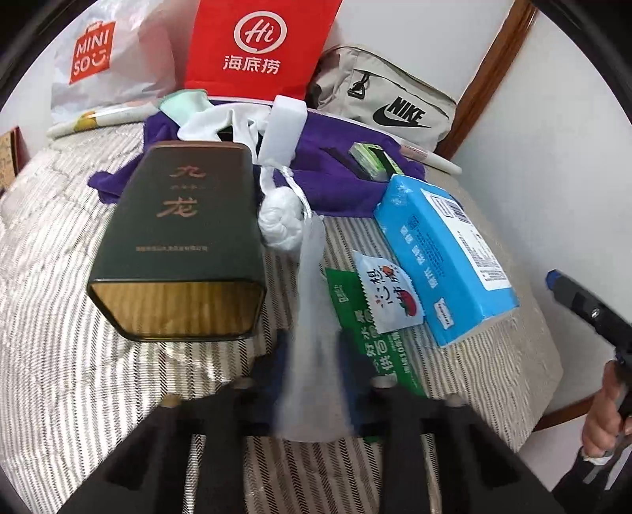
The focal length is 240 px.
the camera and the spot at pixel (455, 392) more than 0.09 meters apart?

Yes

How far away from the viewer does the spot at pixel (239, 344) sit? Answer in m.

0.133 meters

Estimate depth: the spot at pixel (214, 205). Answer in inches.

4.1 inches

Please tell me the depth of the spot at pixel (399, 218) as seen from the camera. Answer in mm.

212 millimeters

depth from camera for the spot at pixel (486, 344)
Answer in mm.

199 millimeters

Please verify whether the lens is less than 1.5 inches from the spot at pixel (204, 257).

No

